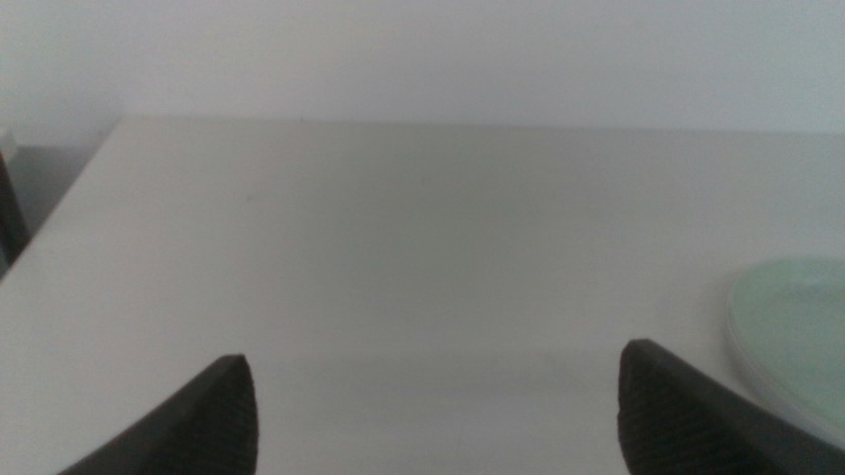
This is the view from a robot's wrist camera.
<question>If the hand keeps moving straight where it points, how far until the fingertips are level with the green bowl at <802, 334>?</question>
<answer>about 24.0 centimetres</answer>
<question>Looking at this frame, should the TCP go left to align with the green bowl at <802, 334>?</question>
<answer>no</answer>
